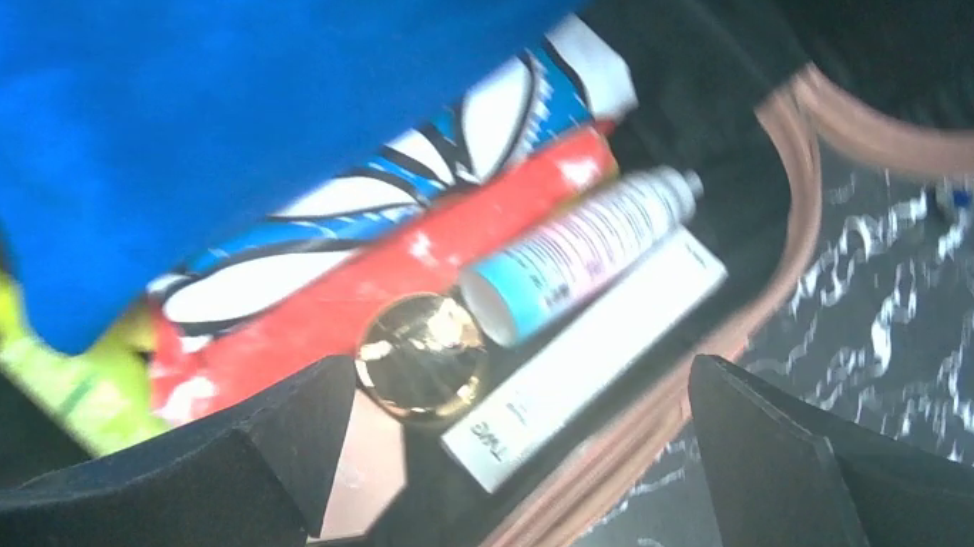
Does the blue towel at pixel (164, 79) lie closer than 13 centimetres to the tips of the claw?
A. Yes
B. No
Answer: B. No
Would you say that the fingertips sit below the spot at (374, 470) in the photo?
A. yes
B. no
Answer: B. no
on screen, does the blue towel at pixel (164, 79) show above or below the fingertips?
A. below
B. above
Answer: B. above
